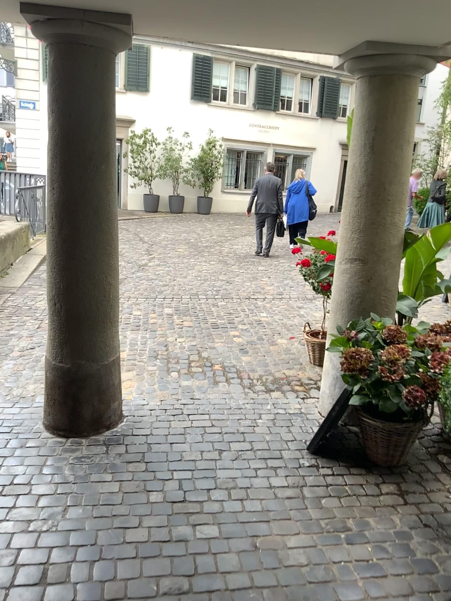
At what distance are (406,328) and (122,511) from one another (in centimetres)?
177

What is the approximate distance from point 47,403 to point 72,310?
0.60 metres

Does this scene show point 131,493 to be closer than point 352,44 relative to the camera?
Yes

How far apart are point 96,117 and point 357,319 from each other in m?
1.83

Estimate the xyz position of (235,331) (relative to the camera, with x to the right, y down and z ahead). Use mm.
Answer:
(102, 366, 4918)

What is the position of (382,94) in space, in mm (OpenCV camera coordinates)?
(864, -1092, 2723)

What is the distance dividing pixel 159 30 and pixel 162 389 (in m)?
2.23

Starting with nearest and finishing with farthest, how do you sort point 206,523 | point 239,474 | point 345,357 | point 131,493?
point 206,523
point 131,493
point 239,474
point 345,357

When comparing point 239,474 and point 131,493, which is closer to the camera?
point 131,493

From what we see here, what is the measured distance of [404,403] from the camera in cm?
246

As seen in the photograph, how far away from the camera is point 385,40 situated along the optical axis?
8.14 feet

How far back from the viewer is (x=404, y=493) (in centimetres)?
243

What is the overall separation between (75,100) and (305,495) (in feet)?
7.29

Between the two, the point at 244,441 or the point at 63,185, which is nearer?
the point at 63,185

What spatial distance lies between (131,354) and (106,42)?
97.2 inches

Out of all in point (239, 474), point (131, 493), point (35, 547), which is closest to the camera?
point (35, 547)

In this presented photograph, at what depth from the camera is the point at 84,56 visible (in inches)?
95.3

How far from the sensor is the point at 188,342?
4523 millimetres

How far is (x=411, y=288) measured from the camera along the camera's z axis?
11.8 feet

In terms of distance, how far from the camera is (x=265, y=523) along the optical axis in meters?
2.15

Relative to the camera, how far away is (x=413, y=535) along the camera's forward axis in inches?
84.1

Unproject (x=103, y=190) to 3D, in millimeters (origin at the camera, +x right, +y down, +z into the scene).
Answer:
(-632, -541, 2600)

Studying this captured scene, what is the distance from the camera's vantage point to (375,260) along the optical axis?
291cm
